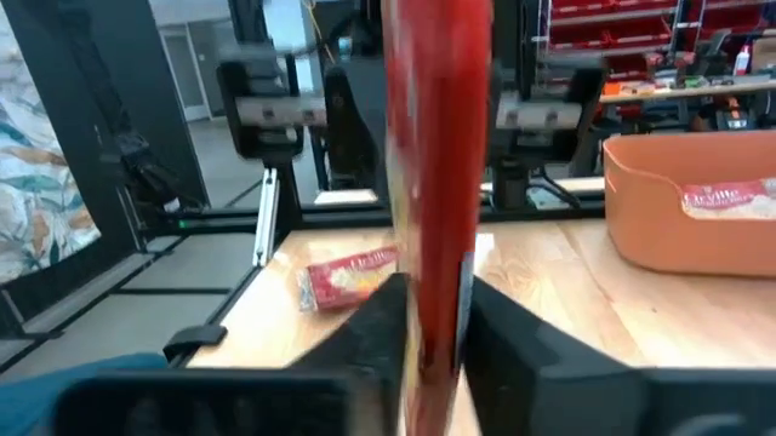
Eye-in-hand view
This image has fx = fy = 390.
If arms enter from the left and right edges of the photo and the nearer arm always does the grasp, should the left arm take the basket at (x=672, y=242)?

No.

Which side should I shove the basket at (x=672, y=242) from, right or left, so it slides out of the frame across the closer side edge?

Left.

